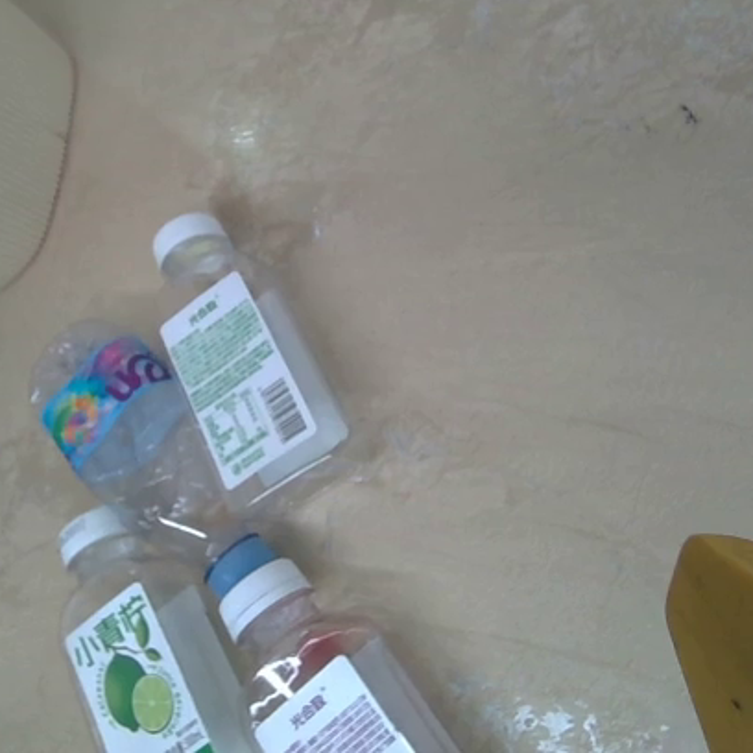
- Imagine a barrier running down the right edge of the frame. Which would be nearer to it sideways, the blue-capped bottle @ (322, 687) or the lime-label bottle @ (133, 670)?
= the blue-capped bottle
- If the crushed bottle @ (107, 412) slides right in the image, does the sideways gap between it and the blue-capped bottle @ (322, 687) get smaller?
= yes
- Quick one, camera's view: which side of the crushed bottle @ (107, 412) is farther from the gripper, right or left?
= left
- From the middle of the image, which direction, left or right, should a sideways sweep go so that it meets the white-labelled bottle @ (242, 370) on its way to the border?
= left
